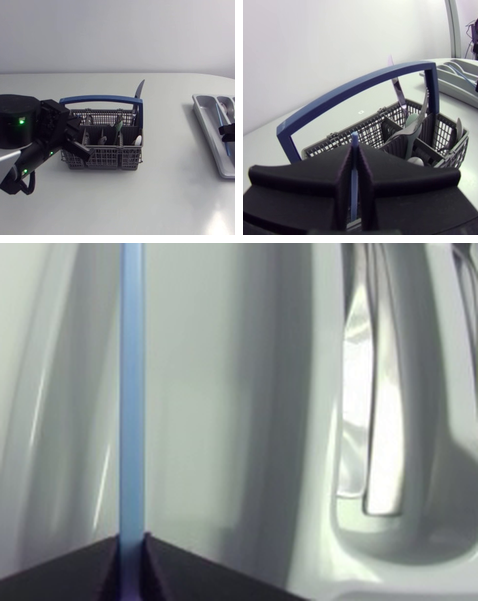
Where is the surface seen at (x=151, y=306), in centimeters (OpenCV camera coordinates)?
(-3.5, -4.9, 18.1)

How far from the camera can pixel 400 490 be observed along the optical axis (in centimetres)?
17.2

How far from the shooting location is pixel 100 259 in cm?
14.1

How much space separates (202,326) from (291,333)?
37 millimetres

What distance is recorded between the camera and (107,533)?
152 mm

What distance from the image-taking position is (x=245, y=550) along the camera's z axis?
159mm

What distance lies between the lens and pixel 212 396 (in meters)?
0.173

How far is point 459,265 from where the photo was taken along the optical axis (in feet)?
0.672

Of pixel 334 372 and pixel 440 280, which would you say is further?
pixel 440 280

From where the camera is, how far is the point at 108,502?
15.5 centimetres

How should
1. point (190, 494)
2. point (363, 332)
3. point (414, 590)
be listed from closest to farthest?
point (414, 590) < point (190, 494) < point (363, 332)

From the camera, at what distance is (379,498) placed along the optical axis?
170 mm

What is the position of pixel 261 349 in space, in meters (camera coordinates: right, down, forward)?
(0.010, -0.029, 0.180)

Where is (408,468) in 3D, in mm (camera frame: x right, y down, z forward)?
(71, 19, 175)

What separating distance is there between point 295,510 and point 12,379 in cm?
12.5

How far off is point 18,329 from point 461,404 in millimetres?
185

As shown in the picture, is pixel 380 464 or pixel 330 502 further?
pixel 380 464

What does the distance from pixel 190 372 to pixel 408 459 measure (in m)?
0.096

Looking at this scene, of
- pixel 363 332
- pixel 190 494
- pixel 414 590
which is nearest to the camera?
pixel 414 590

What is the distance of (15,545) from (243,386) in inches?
4.09

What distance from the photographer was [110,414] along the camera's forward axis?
0.160 meters

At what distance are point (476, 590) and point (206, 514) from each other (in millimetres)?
100

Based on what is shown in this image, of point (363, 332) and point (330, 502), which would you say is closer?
point (330, 502)
